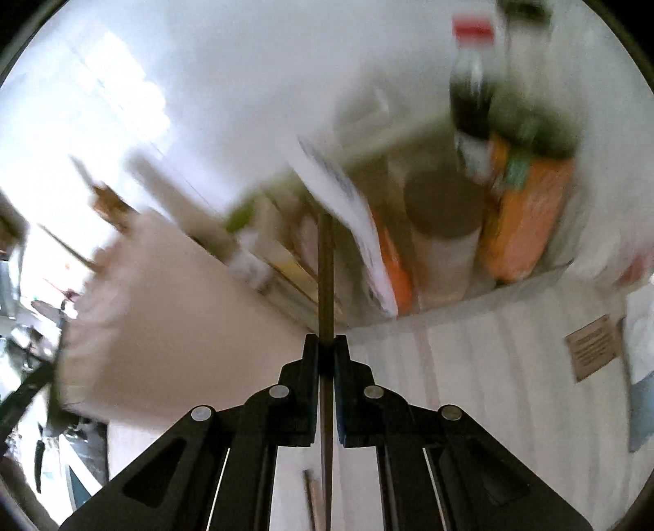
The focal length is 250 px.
Query: Camera-to-chopstick at pixel x=325, y=278 range, in inches? No need to be exact.
Result: 4
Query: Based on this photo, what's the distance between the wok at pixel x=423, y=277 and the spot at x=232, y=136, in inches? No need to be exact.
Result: No wok in this image.
